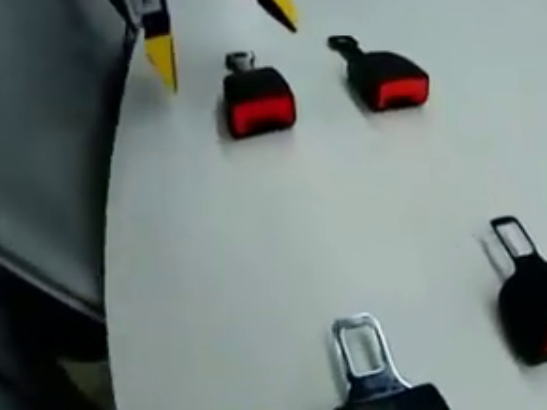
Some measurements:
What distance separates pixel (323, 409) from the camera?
15.5 centimetres
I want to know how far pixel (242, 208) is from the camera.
24.3 centimetres
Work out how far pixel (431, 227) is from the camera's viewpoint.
21.8 centimetres
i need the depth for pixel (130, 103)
35.5 centimetres
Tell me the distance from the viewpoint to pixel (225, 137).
29.7 centimetres
